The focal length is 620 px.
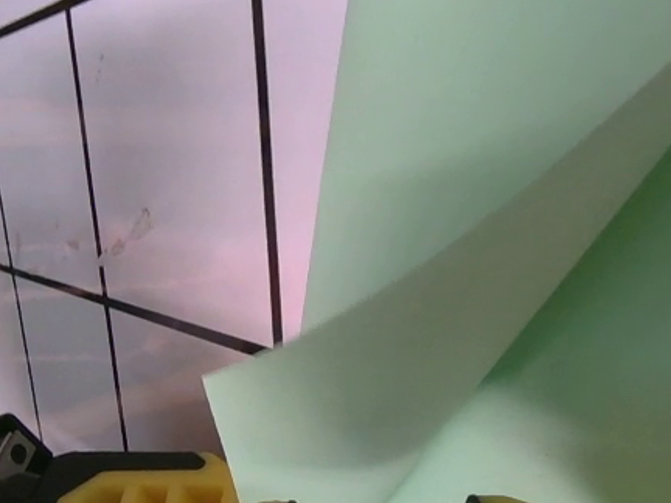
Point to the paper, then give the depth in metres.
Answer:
(572,236), 0.091 metres

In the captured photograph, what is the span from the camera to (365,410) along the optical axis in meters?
0.117

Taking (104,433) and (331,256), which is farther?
(104,433)

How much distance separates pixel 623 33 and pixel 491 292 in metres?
0.043

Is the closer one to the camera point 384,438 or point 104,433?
point 384,438

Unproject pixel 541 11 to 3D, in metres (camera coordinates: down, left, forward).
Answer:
(-0.036, -0.031, 0.094)

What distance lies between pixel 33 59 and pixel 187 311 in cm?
12.4

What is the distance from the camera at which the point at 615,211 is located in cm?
8.7

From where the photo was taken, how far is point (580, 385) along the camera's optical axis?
9.8cm

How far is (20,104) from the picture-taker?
0.836 feet

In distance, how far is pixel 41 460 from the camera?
0.609 ft

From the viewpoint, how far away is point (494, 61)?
100mm

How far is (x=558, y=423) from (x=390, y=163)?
5.7 centimetres

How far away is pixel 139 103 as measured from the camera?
188mm

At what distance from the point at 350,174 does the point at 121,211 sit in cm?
10.7

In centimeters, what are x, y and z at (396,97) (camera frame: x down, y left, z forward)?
(-2.8, -1.2, 11.6)

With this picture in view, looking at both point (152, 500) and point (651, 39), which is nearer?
point (651, 39)

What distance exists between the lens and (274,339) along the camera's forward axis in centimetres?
15.6
